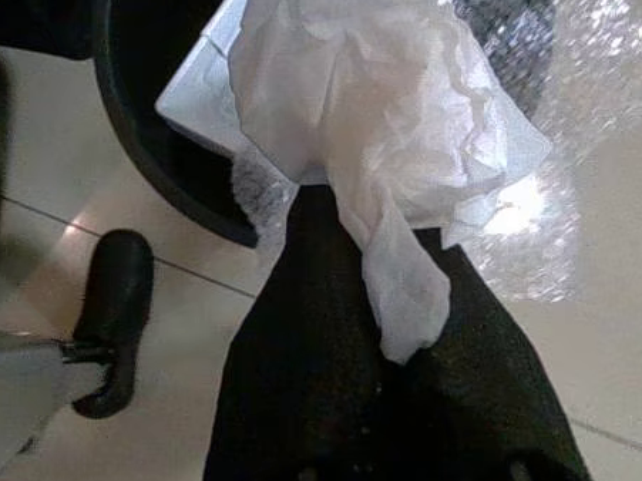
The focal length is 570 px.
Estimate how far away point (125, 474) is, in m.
0.572
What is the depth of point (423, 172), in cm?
7.5
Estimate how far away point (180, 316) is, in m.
0.571
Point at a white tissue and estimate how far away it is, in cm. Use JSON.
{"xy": [370, 94], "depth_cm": 7.9}
